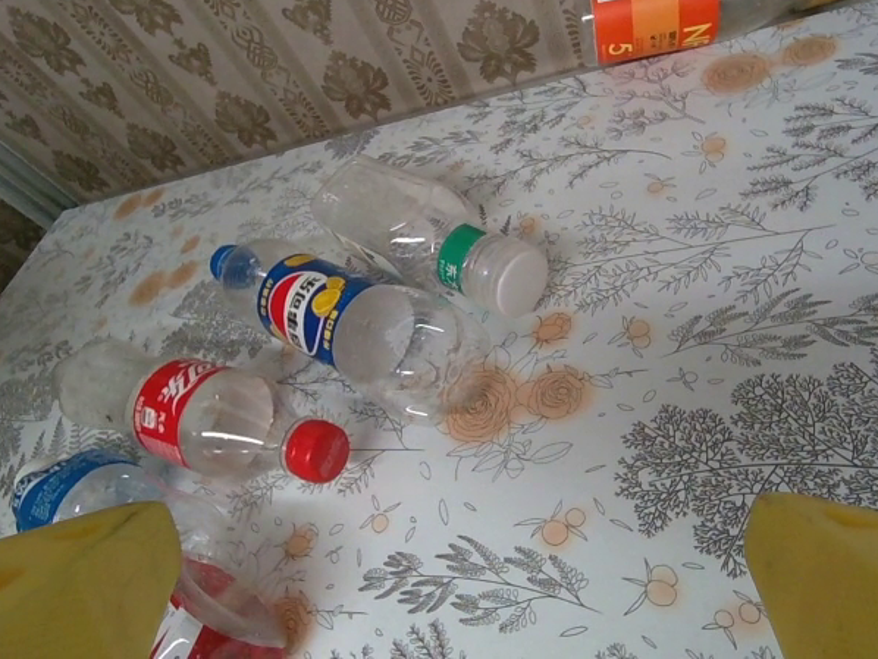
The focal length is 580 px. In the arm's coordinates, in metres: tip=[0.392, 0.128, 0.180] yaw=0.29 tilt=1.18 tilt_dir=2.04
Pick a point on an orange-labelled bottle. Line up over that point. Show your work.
Orange-labelled bottle: at (652, 6)
Spot straight below the gripper: below the image
Offset right in the image ~ 0.093 m
Offset up in the image ~ 0.340 m
Image right, in the arm's axes = (cos(yaw), sin(yaw)) = (cos(0.29), sin(0.29)) = (0.958, 0.286)
Image up, in the arm's axes = (-sin(yaw), cos(yaw)) = (-0.286, 0.958)
Move = offset right * image right + offset up * image up = 0.093 * (0.958, 0.286) + 0.340 * (-0.286, 0.958) = (-0.008, 0.352) m
Target = tip + move = (0.392, 0.128) + (-0.008, 0.352) = (0.384, 0.480) m
Distance to move = sqrt((-0.008)**2 + 0.352**2) = 0.352 m
Lined up before moving (within 0.02 m)? 0.352 >= 0.02, so no
